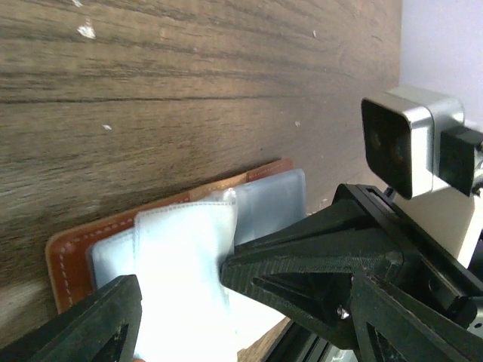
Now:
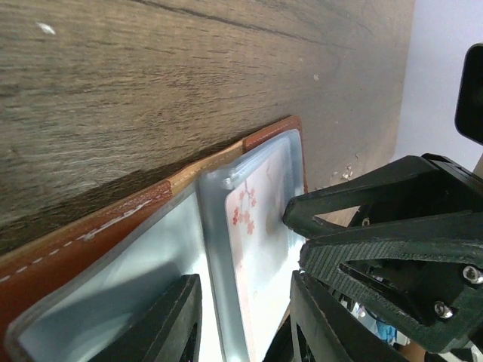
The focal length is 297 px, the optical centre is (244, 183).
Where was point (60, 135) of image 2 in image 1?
[112, 187]
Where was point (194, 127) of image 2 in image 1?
[195, 173]
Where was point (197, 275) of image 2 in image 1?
moved
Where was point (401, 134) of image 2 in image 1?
hidden
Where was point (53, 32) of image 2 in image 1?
[110, 128]
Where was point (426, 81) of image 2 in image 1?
hidden
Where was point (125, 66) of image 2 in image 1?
[150, 140]
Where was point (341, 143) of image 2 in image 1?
[329, 174]
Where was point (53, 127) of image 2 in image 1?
[109, 182]
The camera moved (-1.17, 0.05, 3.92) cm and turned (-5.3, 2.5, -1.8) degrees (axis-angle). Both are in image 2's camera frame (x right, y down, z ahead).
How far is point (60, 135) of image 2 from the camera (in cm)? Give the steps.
In image 1: (112, 187)
Lens distortion: small
Corrected for the turn = (112, 187) rotated by (5.3, -2.5, 1.8) degrees = (96, 155)
Disparity in x = 96 - 60 = 36 px
Pixels from centre = 96 - 244 = -148 px
Depth = (focal length * move right - pixels from centre * move ahead) / disparity = (297 * (-1.17) - (-148) * 3.92) / 36 = (-347.49 - (-580.16)) / 36 = 232.67 / 36 = 6.5 cm
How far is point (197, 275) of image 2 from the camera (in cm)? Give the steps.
In image 1: it moved, so can't triangulate
Estimated depth ~ 9.2 cm
